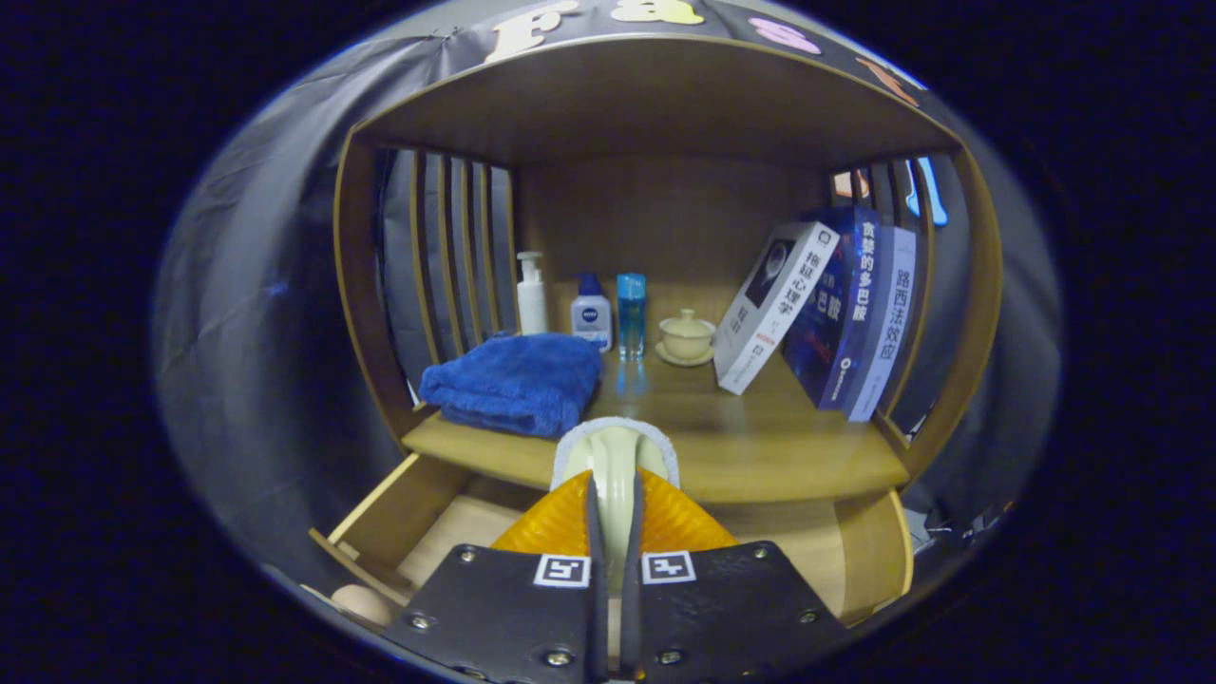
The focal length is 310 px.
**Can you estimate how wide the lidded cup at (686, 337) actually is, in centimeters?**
Close to 7.1 centimeters.

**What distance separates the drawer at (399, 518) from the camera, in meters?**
Around 0.234 meters.

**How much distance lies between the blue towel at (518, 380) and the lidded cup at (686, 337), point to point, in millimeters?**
They're about 227 millimeters apart.

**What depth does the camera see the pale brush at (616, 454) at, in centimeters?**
13.9 centimeters from the camera.

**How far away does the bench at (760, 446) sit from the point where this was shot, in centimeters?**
Roughly 26.9 centimeters.

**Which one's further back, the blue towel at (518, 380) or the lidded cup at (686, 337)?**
The lidded cup lies farther out.

